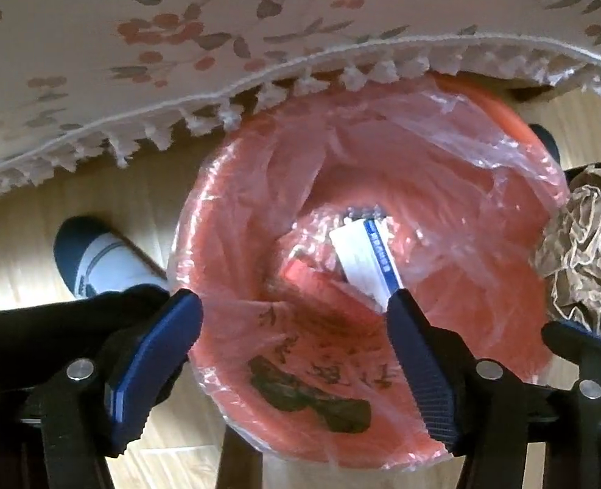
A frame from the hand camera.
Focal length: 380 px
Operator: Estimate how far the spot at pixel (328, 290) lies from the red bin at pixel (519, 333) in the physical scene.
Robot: 224 millimetres
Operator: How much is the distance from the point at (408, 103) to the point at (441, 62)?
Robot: 49 millimetres
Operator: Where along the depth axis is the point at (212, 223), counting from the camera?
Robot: 233 millimetres
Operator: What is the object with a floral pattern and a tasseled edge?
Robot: It appears to be a tablecloth or a similar fabric cover.
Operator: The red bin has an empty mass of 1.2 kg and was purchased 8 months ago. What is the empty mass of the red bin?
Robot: 1.2 kg
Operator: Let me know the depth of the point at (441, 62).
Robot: 182 millimetres
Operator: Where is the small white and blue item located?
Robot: Inside the lined bin.
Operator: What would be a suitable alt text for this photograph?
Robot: A gripper is held above a red bin lined with clear plastic, beside a fringed floral cloth.
